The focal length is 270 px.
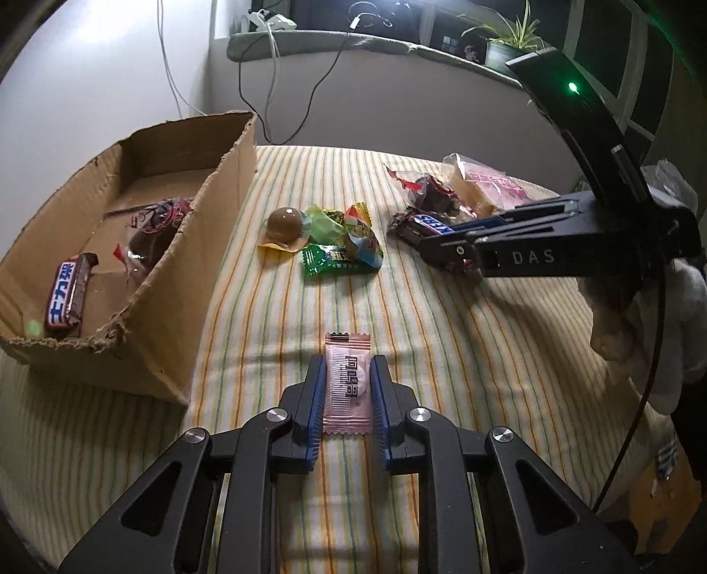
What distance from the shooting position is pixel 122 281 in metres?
0.137

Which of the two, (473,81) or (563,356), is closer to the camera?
(563,356)

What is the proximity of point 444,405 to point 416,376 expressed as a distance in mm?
21

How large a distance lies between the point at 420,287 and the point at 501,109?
0.697 metres

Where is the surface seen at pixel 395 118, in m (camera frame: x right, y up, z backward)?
(0.116, 0.429, -0.559)

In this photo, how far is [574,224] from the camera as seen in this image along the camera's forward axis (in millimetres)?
79

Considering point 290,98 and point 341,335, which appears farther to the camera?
point 290,98

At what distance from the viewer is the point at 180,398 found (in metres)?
0.094

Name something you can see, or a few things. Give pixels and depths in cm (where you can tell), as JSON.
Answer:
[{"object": "potted plant", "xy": [512, 42]}, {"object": "cardboard box", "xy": [212, 212], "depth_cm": 12.3}, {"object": "pink candy sachet", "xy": [347, 384], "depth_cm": 11.4}, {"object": "loose sweets", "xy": [335, 243], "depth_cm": 18.1}, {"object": "striped tablecloth", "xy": [464, 353], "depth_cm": 14.0}]

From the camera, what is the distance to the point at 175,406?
100mm

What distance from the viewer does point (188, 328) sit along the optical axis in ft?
0.345

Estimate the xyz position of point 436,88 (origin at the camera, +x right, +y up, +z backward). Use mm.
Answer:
(213, 494, -493)

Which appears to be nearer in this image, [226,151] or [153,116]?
[226,151]

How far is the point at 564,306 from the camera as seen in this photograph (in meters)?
0.180

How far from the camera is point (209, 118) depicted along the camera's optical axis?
0.684 ft

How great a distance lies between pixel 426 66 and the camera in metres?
0.450

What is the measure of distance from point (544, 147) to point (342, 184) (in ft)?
2.531
